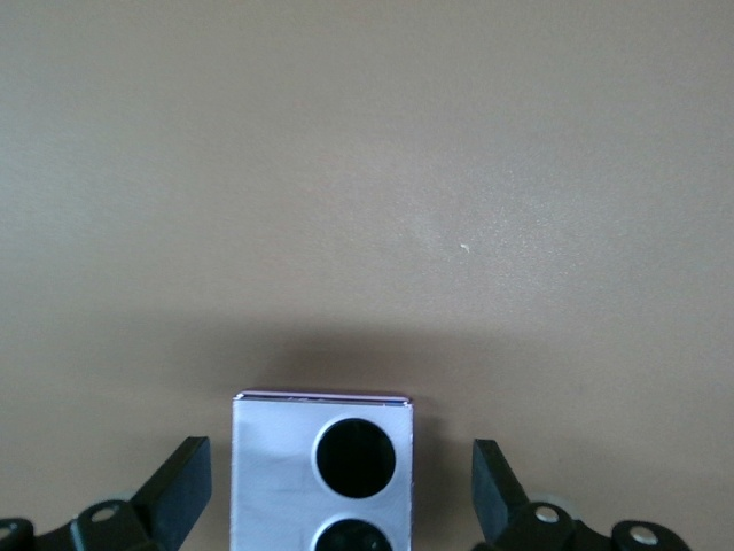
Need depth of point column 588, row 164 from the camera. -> 18.7 centimetres from the camera.
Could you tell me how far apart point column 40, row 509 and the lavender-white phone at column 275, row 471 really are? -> Best guess: 12.0 centimetres.
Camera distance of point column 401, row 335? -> Its depth is about 19.3 centimetres.
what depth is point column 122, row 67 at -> Looks like 20.4 centimetres.
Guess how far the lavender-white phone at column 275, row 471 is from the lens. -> Maybe 18.2 centimetres.
